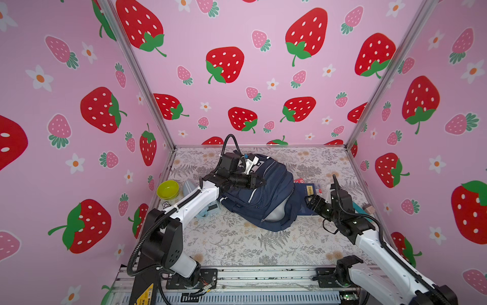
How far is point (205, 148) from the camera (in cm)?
123.2
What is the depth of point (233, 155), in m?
0.686
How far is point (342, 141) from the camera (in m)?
1.275
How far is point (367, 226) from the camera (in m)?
0.575
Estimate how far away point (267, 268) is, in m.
0.791
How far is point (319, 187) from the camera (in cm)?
102.0
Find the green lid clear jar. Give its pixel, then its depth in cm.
(168, 191), 100.9 cm
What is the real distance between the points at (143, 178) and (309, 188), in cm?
89.5
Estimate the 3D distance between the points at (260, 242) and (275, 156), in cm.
53.8
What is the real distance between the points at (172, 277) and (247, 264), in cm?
30.7
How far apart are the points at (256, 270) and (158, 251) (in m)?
0.484
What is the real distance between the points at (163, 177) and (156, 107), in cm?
41.2
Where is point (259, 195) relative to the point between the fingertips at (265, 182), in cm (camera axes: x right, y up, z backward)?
-2.5, -5.7, 0.9
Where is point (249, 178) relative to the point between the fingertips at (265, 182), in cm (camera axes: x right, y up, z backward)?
-6.6, 2.5, 8.0
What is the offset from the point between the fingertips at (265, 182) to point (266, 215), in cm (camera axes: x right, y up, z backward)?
0.5, -14.3, -0.7
